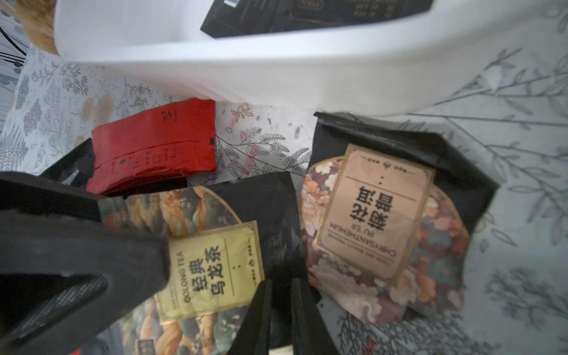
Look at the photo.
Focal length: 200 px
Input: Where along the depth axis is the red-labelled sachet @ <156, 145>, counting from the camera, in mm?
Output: 133 mm from the camera.
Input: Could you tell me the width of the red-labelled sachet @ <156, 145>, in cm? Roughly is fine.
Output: roughly 5 cm
